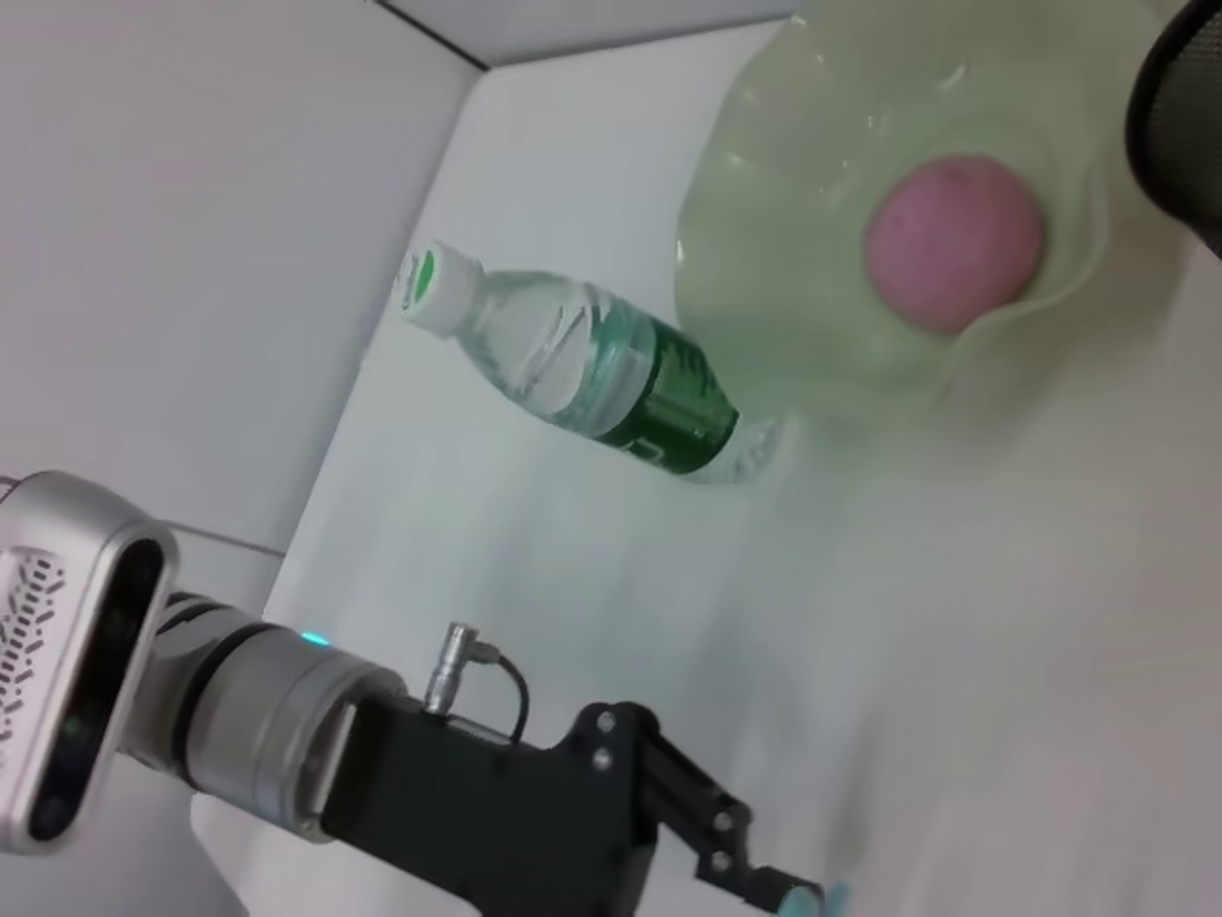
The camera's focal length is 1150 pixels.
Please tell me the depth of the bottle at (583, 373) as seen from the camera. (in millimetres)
453 millimetres
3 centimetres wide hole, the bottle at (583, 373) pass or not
no
